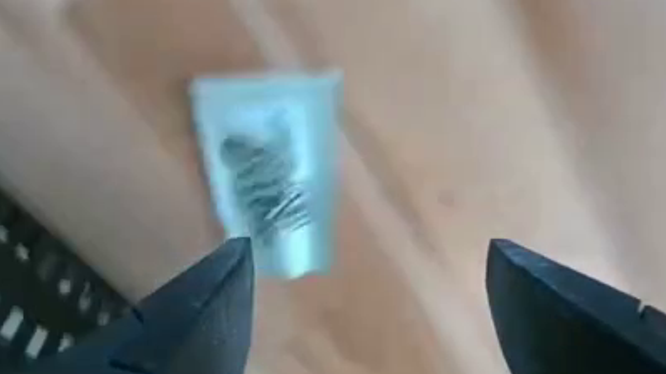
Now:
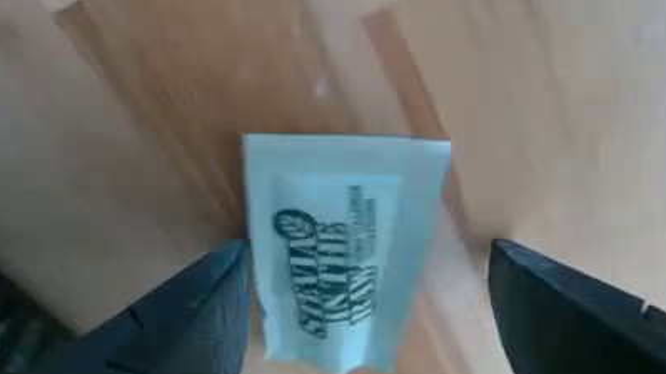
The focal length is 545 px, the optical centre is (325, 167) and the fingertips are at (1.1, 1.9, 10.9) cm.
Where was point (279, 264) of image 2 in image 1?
[231, 186]
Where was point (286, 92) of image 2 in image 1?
[214, 46]
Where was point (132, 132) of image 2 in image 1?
[111, 90]
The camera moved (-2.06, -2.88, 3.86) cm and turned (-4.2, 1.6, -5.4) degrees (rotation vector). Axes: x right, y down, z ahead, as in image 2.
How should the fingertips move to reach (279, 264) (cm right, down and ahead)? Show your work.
Match in image 1: (231, 186)
Lens distortion: small
With the camera's turn undone = (231, 186) rotated by (4.2, -1.6, 5.4) degrees = (216, 136)
Parallax in y = 136 - 264 = -128 px
Pixels from centre = 136 - 167 = -31 px
Depth = (focal length * move down - pixels from centre * move ahead) / parallax = (545 * (-2.88) - (-31) * 3.86) / (-128) = (-1569.6 - (-119.66)) / (-128) = -1449.94 / (-128) = 11.3 cm
Right of the camera = (x - centre x) * depth / focal length = (279 - 325) * 11.3 / 545 = -1.0 cm
Down from the camera = (y - centre y) * depth / focal length = (264 - 167) * 11.3 / 545 = 2.0 cm
From the fingertips = (right, down, depth) - fingertips = (-1.0, 2.0, 11.3) - (1.1, 1.9, 10.9) = (-2.1, 0.1, 0.4) cm
Between the fingers? maybe
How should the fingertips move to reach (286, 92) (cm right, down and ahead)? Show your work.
Match in image 1: (214, 46)
Lens distortion: small
With the camera's turn undone = (214, 46) rotated by (4.2, -1.6, 5.4) degrees = (210, -8)
Parallax in y = -8 - 92 = -100 px
Pixels from centre = -8 - 167 = -175 px
Depth = (focal length * move down - pixels from centre * move ahead) / parallax = (545 * (-2.88) - (-175) * 3.86) / (-100) = (-1569.6 - (-675.5)) / (-100) = -894.1 / (-100) = 8.9 cm
Right of the camera = (x - centre x) * depth / focal length = (286 - 325) * 8.9 / 545 = -0.6 cm
Down from the camera = (y - centre y) * depth / focal length = (92 - 167) * 8.9 / 545 = -1.2 cm
From the fingertips = (right, down, depth) - fingertips = (-0.6, -1.2, 8.9) - (1.1, 1.9, 10.9) = (-1.7, -3.1, -2.0) cm
Between the fingers? no
